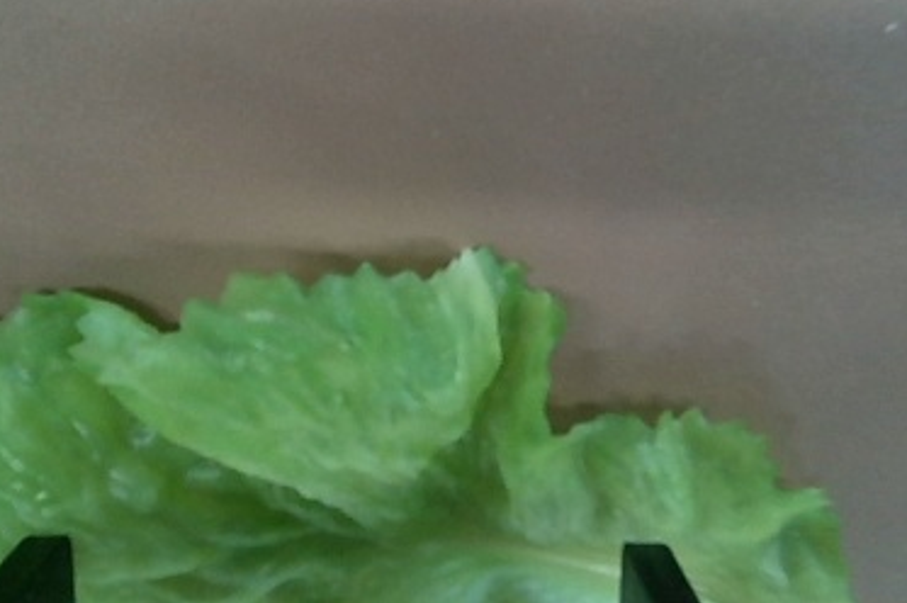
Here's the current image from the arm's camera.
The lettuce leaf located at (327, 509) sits 0.014 m from the gripper's fingertips.
